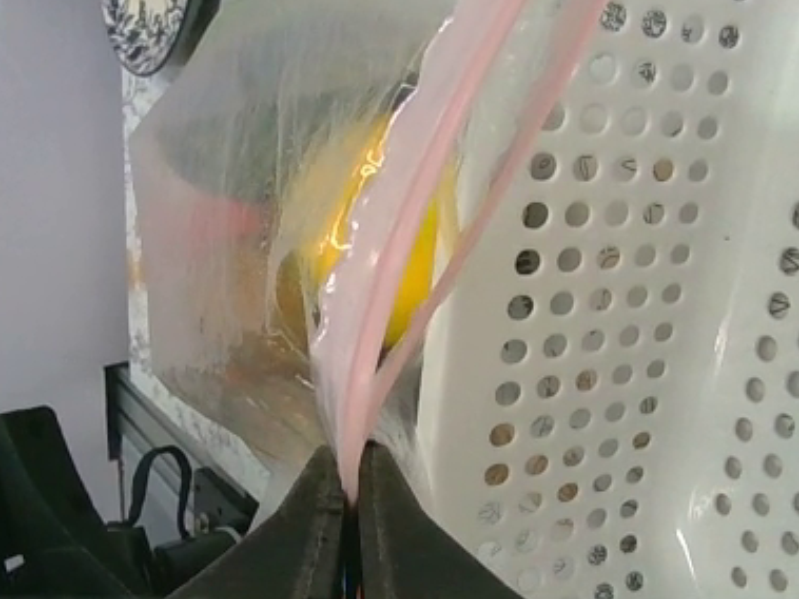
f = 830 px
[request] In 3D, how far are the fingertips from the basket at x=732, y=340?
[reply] About 13.2 cm
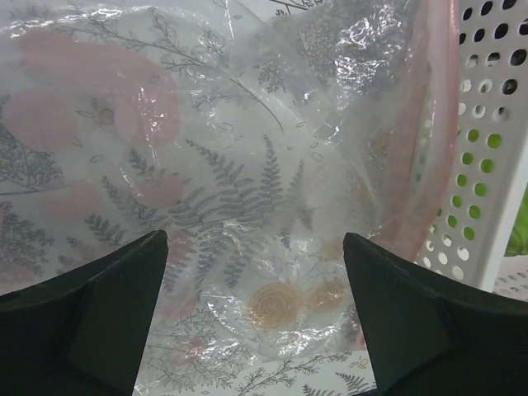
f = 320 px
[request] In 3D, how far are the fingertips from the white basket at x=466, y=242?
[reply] About 10.3 cm
